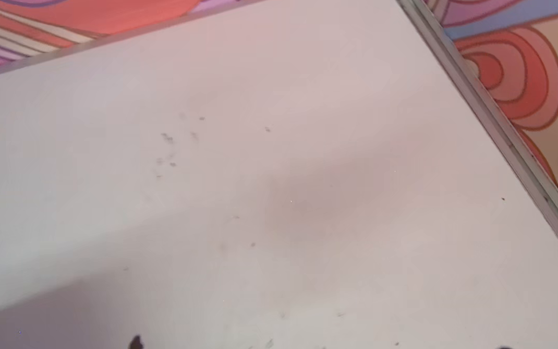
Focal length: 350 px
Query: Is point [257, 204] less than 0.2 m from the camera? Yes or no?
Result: No
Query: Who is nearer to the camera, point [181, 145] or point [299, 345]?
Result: Point [299, 345]
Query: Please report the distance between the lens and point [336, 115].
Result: Around 0.36 m
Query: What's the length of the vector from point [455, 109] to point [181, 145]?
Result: Around 0.28 m
